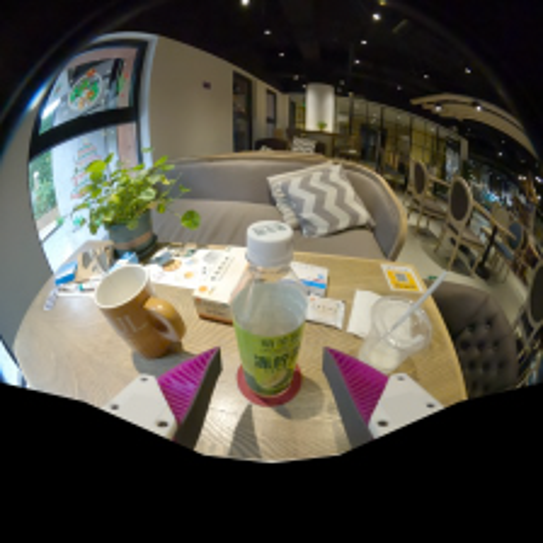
### Is the distance from the camera to point (335, 127) smaller than the distance from the camera to the small plastic bottle at (270, 311)?
A: Yes
B: No
B

### Which object, point (151, 163) or the leafy potted plant at (127, 199), has more distance to the camera?
A: point (151, 163)
B: the leafy potted plant at (127, 199)
A

### Where along the depth axis is point (219, 345), counting from the camera?
A: 308 mm
B: 584 mm
A

### Please report the distance between the lens and the zigzag cushion at (318, 199).
A: 1678 mm
B: 1042 mm
B

### Need the closer of the tan ceramic mug at (136, 306) and the open magazine at (173, 272) to the camera.
A: the open magazine
B: the tan ceramic mug
B

### Please tell me the depth of point (279, 132) as seen from the camera.
A: 2176 mm
B: 4681 mm
C: 1012 mm
B

